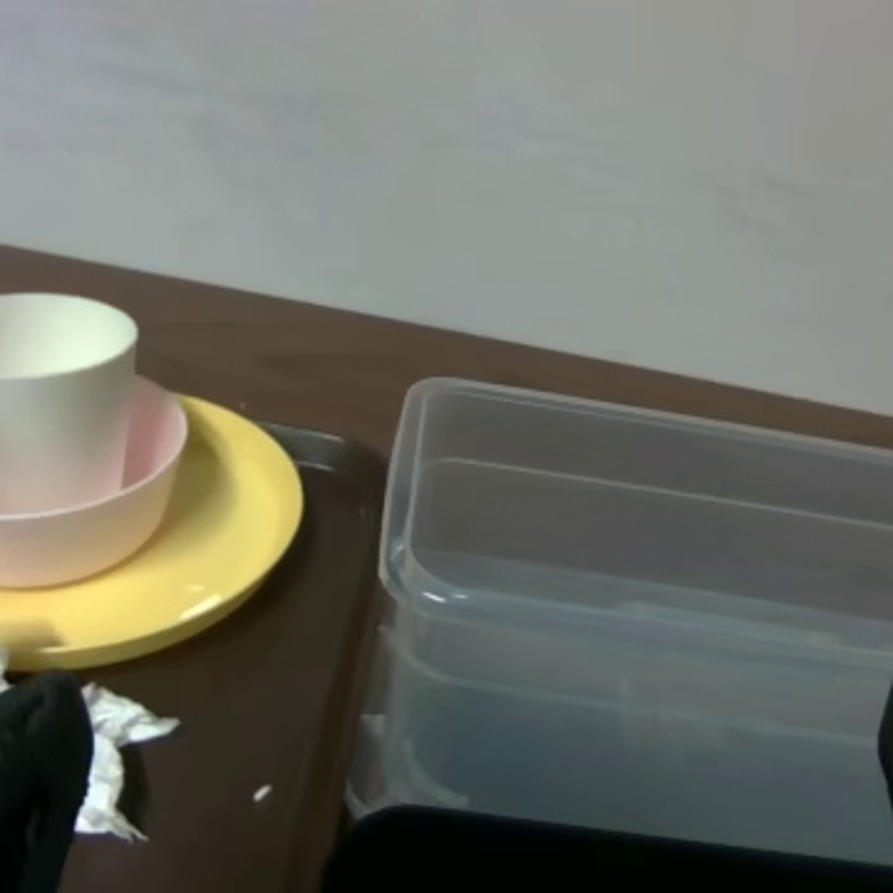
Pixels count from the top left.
Report fingertip-to-yellow plate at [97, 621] range. Round it. -> 25cm away.
From fingertips to the bowl at [26, 549], what's the distance? Round it. -> Distance is 26cm.
In this wrist-cam shot, is the brown tray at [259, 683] right of the fingers? True or false? -> false
If the hand keeps moving straight where it points, how far until the fingertips are level with the brown tray? Round it. -> About 16cm.
